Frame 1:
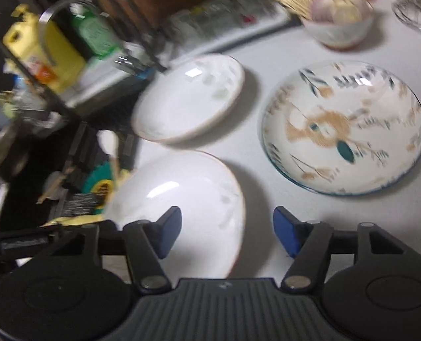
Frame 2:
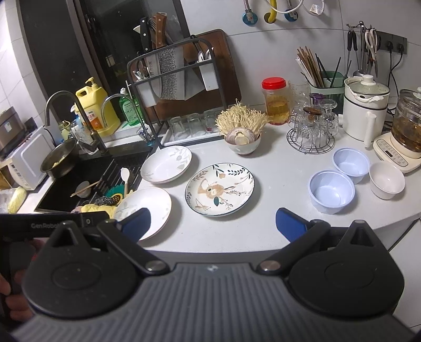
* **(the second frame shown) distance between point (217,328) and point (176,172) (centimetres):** 61.3
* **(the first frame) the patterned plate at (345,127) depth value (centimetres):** 24.2
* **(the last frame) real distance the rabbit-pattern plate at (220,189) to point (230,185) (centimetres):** 3.0
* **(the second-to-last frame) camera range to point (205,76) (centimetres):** 40.1
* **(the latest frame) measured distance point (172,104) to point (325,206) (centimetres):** 64.7
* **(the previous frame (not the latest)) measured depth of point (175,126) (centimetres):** 37.9
